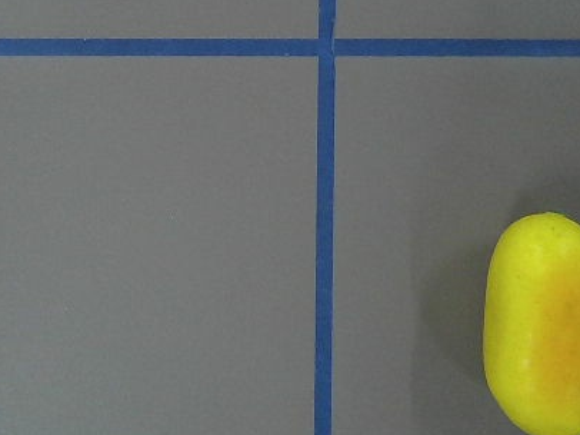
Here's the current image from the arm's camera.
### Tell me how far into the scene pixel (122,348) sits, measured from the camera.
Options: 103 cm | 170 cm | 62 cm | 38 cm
38 cm

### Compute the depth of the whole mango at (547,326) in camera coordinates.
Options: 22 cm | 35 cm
35 cm

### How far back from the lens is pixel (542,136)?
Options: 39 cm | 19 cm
39 cm

